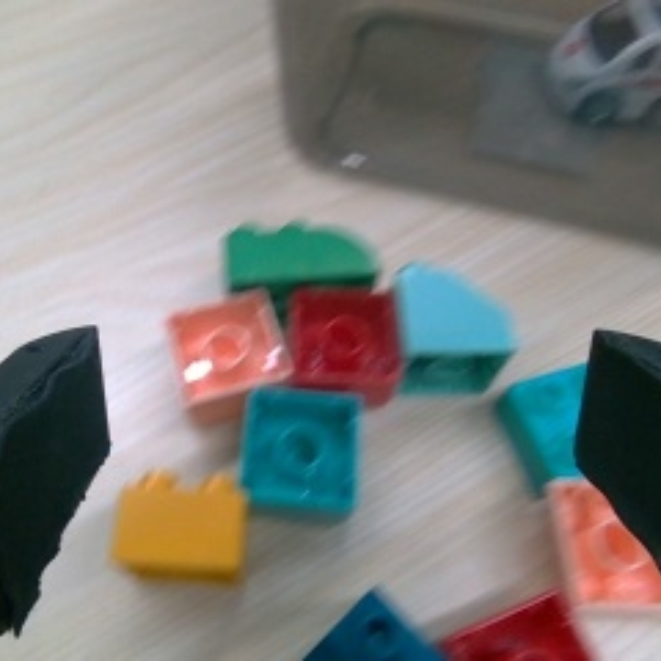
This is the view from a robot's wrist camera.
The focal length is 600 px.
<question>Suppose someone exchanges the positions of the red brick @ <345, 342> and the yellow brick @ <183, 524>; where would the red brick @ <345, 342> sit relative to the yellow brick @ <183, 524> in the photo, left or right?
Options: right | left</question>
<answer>left</answer>
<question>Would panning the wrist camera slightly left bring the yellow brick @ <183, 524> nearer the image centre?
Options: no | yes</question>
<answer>yes</answer>
